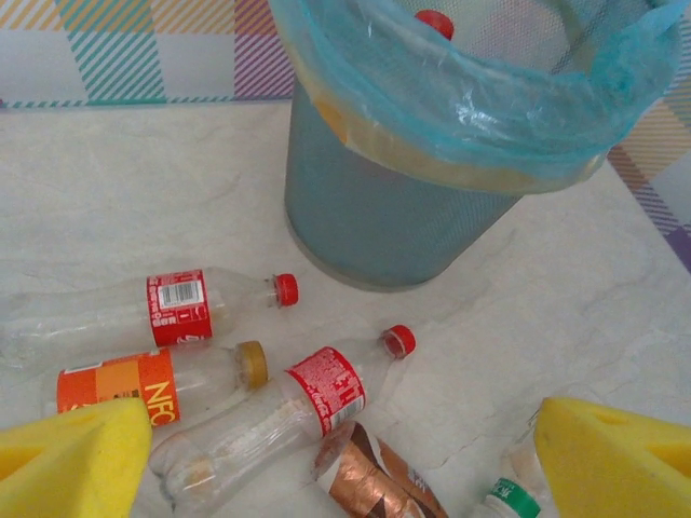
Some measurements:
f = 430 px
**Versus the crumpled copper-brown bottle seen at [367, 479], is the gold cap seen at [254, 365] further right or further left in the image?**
left

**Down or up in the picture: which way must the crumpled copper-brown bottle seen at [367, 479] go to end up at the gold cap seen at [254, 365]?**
up

